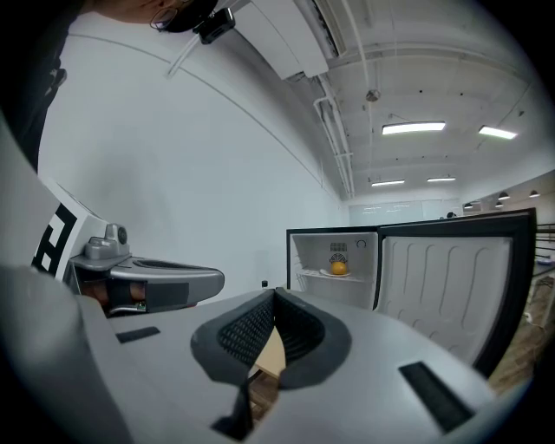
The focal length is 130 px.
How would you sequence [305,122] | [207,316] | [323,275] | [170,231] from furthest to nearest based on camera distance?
[305,122], [323,275], [170,231], [207,316]

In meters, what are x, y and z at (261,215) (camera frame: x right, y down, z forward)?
(-0.114, -0.043, 0.886)

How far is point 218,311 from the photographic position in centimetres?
6.9

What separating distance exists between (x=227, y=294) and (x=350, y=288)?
645 mm

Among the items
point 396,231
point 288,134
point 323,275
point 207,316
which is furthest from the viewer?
point 288,134

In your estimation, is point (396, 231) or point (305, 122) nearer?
point (396, 231)

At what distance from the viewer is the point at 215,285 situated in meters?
0.104

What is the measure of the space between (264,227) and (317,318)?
85.7 cm

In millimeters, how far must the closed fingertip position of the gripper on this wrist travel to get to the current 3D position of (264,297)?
14

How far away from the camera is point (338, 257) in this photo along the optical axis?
0.644 m

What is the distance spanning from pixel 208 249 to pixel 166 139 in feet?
1.699

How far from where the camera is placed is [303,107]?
5.755 ft

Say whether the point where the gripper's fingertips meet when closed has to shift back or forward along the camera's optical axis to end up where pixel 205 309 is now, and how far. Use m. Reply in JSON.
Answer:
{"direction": "back", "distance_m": 0.037}

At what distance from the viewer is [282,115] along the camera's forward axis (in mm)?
1187

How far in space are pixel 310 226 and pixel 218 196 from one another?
4.250ft

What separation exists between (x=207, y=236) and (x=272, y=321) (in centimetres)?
56.2

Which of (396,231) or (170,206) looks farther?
(170,206)

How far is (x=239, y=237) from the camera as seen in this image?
2.367 ft

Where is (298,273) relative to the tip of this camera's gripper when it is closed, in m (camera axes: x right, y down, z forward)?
(0.107, 0.199, 0.501)

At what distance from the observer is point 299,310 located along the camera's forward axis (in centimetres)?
7.8

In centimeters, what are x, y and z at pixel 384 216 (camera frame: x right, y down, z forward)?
(359.0, -18.2, 370.1)

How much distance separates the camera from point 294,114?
1.453 metres

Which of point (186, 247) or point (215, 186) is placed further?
point (215, 186)

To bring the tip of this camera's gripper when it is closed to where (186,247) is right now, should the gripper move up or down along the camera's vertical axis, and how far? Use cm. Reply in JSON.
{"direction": "down", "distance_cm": 5.4}

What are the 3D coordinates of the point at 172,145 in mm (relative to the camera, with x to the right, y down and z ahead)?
(-444, -321, 412)

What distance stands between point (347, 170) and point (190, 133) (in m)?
3.245

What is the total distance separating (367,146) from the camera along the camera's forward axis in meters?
2.654
